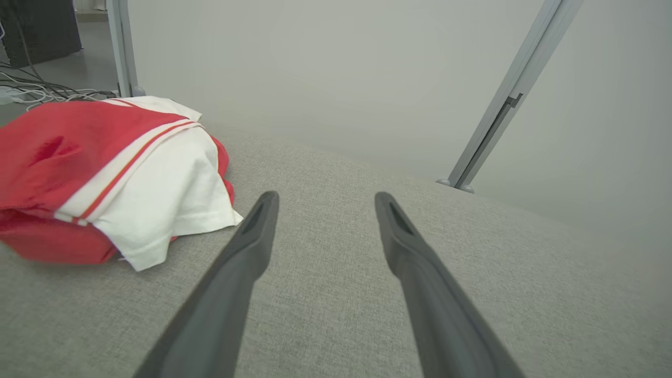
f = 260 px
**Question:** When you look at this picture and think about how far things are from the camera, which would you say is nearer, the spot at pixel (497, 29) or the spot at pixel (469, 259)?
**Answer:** The spot at pixel (469, 259) is in front.

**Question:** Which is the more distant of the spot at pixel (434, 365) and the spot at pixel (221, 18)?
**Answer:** The more distant is the spot at pixel (221, 18).

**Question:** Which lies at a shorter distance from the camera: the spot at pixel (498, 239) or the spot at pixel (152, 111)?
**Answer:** Pretty sure it's the spot at pixel (152, 111).

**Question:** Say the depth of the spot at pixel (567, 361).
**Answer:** 19.9 centimetres from the camera.

